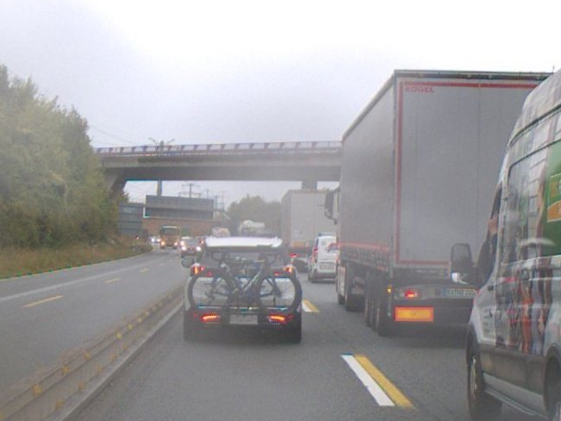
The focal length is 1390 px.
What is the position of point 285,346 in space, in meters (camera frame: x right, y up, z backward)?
(0.08, -1.91, -20.54)

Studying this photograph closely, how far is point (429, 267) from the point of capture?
67.9 ft

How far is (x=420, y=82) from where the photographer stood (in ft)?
67.7

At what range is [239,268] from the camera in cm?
2005

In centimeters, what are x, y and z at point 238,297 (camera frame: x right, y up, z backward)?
(-60, -119, -1992)

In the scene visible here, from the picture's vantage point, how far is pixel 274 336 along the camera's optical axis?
1984 centimetres

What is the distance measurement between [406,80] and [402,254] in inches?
96.7

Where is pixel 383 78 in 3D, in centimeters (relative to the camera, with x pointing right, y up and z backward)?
(153, 186, -2057)

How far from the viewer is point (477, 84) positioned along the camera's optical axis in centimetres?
2068

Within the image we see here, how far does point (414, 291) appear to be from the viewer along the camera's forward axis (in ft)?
68.2

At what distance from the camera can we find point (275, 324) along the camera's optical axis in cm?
2001

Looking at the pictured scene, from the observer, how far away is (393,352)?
20488 mm

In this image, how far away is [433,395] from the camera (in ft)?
47.1
